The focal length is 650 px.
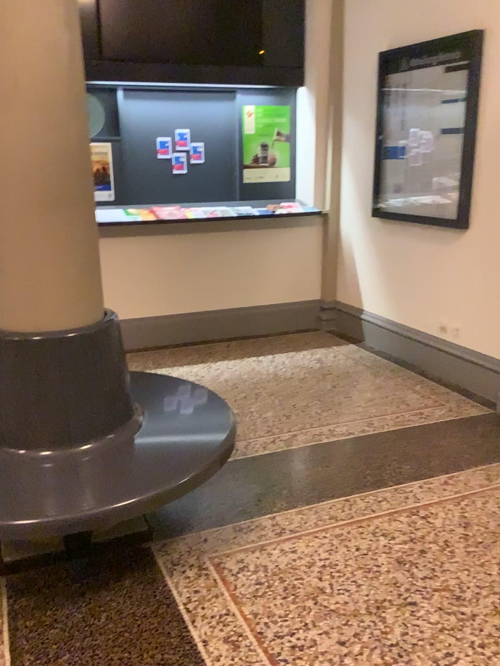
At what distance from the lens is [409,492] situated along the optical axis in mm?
2900

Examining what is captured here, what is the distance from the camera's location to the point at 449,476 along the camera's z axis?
3028mm

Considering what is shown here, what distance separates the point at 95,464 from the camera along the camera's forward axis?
223 centimetres

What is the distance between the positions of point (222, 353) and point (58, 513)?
3.06 metres

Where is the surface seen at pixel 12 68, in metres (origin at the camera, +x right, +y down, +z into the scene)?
(-0.74, -0.83, 2.04)

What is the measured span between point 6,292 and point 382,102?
3.34 m

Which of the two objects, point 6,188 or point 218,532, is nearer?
point 6,188

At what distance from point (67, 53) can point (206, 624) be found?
191 centimetres

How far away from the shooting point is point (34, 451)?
2.29m

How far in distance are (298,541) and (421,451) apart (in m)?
1.03

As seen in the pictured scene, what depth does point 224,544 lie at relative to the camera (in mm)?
2522

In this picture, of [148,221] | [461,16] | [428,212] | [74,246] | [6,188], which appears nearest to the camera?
[6,188]

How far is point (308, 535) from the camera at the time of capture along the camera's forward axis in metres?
2.58

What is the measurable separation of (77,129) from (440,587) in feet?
6.57

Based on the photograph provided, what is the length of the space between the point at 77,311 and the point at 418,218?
2.77 meters

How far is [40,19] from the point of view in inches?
80.9

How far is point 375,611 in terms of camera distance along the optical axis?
214cm

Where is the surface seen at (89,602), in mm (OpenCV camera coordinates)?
(-538, 906, 2182)

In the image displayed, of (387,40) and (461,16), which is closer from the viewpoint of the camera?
(461,16)

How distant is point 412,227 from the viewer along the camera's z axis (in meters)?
4.48

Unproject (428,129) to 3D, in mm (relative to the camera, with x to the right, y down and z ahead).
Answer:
(1137, -1301, 4200)

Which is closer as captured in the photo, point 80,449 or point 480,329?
point 80,449

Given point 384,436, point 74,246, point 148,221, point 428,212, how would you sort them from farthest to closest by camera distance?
1. point 148,221
2. point 428,212
3. point 384,436
4. point 74,246
